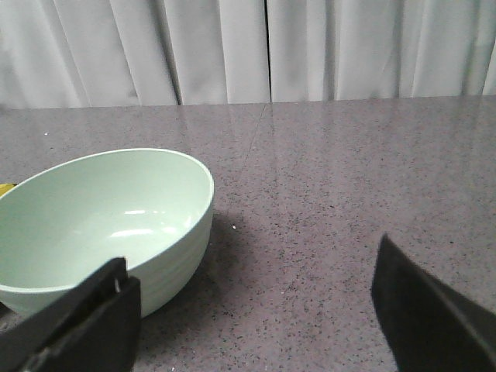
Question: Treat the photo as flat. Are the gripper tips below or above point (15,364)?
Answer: above

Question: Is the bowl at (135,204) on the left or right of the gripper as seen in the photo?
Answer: left

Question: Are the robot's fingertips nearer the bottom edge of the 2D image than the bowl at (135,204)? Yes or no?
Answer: yes

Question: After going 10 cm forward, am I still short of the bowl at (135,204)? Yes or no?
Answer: yes

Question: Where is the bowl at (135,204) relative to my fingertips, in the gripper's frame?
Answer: left 12.6 cm, down 10.5 cm and forward 28.4 cm

